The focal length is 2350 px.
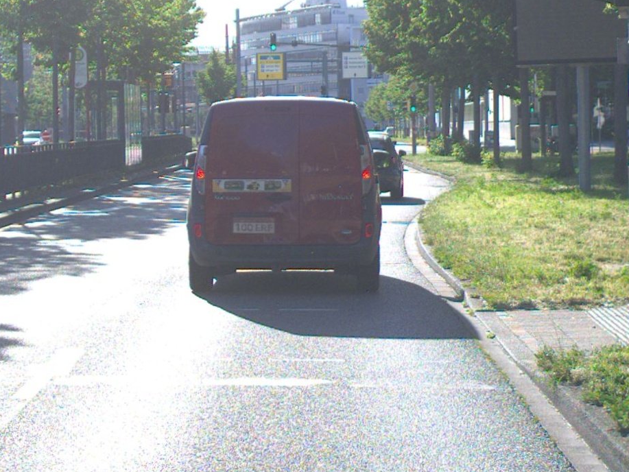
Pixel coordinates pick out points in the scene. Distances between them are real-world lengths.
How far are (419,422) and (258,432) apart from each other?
0.98 metres

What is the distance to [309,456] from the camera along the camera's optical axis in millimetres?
11392

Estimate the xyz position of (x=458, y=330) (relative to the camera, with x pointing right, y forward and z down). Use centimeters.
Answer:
(114, 1853, 74)

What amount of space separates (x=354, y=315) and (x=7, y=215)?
19574mm

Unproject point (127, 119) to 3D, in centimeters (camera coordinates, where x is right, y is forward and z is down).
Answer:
(-554, 6941, -341)

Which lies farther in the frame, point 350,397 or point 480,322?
point 480,322

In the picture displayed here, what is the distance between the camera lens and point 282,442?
39.1 ft

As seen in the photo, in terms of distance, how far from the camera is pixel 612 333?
1787 cm

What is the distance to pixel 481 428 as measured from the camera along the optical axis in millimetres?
12578

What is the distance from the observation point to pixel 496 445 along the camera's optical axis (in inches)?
467

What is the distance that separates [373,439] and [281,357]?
13.7 feet

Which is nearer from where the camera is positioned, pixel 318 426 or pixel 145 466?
pixel 145 466

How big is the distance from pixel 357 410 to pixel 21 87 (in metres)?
31.1

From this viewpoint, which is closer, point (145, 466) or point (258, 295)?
point (145, 466)

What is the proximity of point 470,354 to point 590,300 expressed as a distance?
4.06m

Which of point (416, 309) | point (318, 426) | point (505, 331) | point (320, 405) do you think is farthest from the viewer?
point (416, 309)

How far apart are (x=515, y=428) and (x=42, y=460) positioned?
8.97 feet

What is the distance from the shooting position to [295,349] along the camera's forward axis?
55.1ft

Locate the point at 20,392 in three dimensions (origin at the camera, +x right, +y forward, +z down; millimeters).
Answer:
(-1762, 14126, 932)

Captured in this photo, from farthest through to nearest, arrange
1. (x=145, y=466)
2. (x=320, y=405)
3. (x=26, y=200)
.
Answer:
(x=26, y=200) > (x=320, y=405) > (x=145, y=466)

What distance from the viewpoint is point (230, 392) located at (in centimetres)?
1411

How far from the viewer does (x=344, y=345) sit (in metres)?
17.1

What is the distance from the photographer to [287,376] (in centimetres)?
1505
